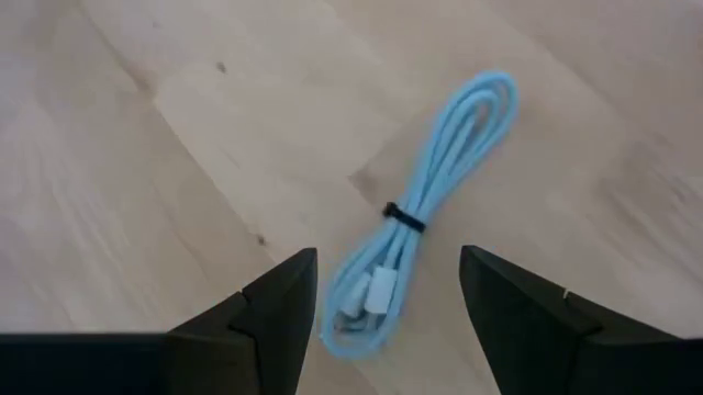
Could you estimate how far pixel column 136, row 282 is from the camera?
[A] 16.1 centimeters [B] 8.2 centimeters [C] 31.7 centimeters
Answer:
[A] 16.1 centimeters
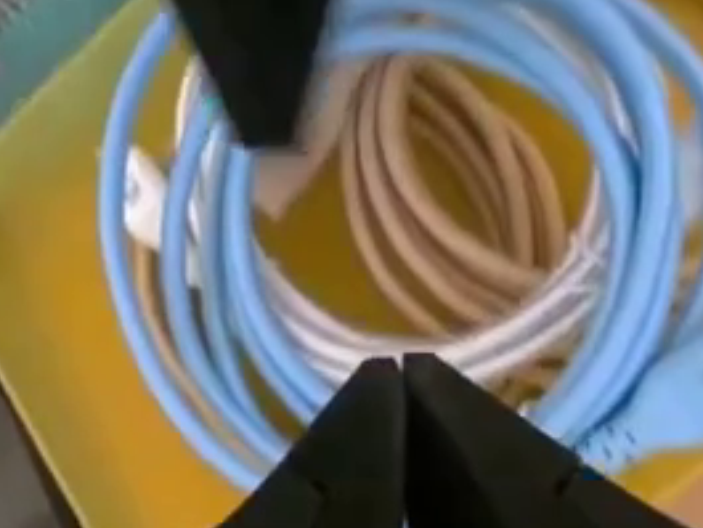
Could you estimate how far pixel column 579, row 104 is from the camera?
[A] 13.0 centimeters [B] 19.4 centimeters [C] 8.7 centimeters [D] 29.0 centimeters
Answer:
[B] 19.4 centimeters
